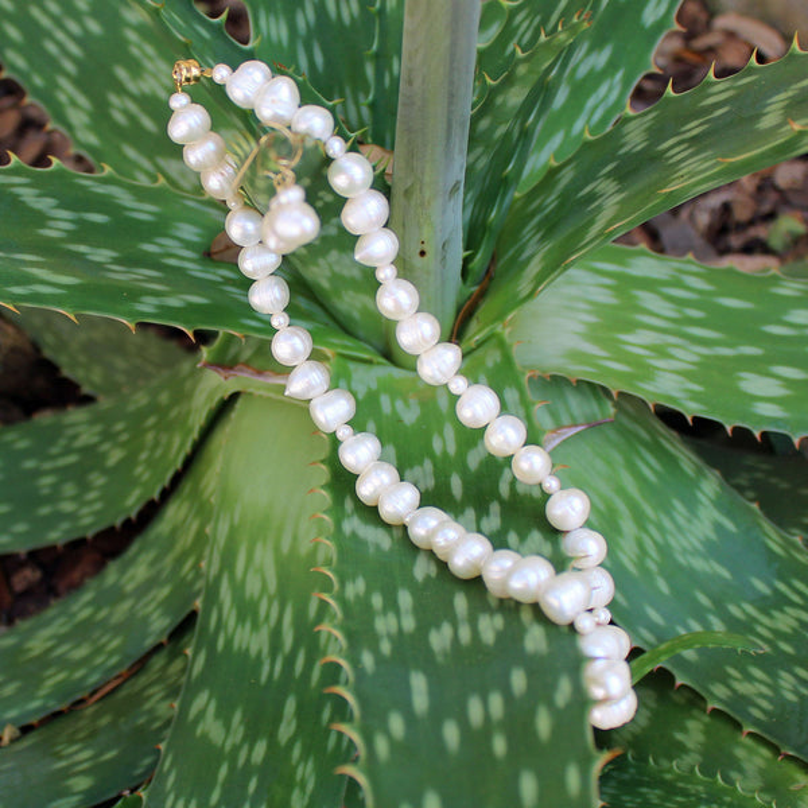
Not the pixel distance, the real one: how far is the pearl necklace located at column 432, row 366 from the white pearl bead located at column 564, row 597 in centimeters? Digits only. -> 5.7
If I'm looking through this camera, how far away is point column 125, row 34 in centimeters? Digits only. -> 32.0
Distance of the white pearl bead located at column 564, row 597 from the lens in centimeters? Digits only. -> 23.9
Camera-to-pearl necklace located at column 432, row 366 range in centimeters? Digits only. -> 26.8
Need depth of point column 531, row 206 from the camera. Answer in centimeters. Digits only. -> 29.1
Estimate the camera's range to point column 721, row 598. Answer in centimeters. Digits only. -> 29.3
